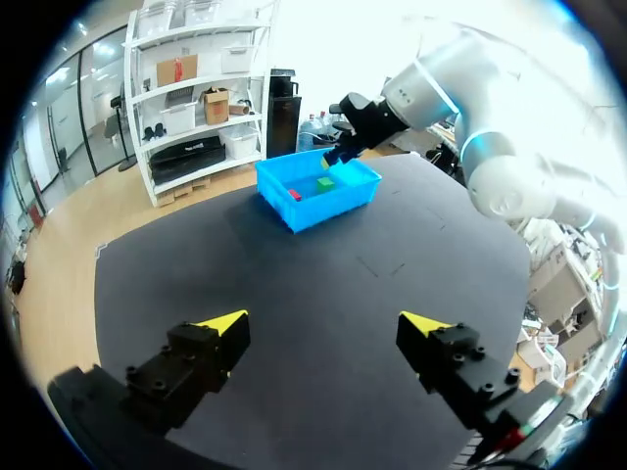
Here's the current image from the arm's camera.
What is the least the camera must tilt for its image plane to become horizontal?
45°
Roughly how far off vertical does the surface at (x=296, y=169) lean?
5°
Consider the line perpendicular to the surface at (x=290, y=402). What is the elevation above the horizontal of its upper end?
90°
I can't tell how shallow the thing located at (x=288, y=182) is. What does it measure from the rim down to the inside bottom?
6.7 centimeters
